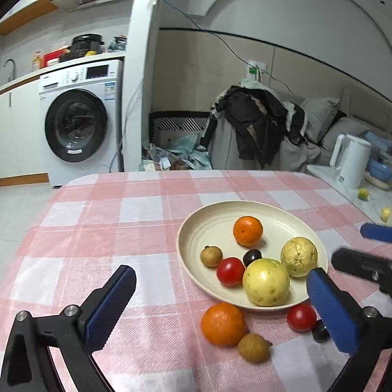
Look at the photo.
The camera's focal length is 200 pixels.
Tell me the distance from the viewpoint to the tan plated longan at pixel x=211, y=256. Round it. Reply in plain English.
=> The tan plated longan at pixel x=211, y=256 sits about 23 cm away.
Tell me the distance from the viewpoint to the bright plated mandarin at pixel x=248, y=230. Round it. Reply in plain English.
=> The bright plated mandarin at pixel x=248, y=230 sits about 26 cm away.
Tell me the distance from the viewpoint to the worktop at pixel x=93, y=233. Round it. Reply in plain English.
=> The worktop at pixel x=93, y=233 sits about 27 cm away.
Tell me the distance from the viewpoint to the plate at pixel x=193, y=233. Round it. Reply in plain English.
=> The plate at pixel x=193, y=233 sits about 28 cm away.
